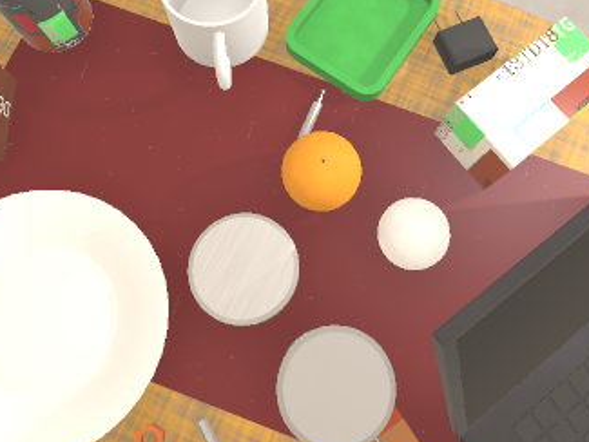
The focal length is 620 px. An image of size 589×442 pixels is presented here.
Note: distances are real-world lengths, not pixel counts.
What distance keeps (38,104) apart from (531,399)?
47.1cm

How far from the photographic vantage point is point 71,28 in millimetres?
523

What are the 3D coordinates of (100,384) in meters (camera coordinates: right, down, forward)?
(-0.145, 0.120, 0.494)

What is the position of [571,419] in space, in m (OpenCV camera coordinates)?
(0.211, 0.148, 0.485)

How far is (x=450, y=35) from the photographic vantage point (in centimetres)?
52.9

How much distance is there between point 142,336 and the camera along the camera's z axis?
1.622 feet

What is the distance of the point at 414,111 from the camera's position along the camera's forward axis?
0.541 meters

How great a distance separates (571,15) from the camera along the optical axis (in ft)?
4.129

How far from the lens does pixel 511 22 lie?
1.826 ft

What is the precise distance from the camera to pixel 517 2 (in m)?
1.263

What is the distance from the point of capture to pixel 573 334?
485mm
